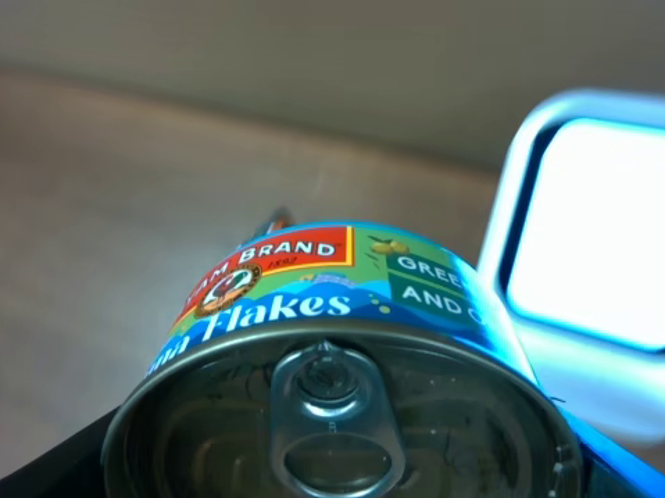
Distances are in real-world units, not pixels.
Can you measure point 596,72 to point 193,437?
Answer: around 22.4 cm
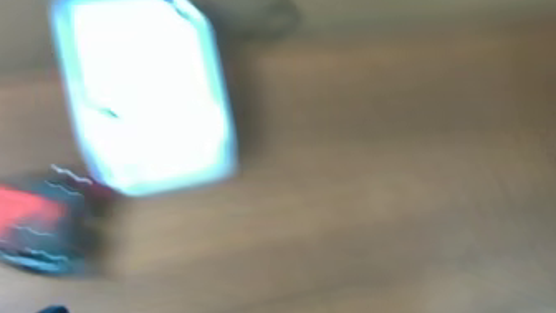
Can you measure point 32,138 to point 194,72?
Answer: around 14.9 cm
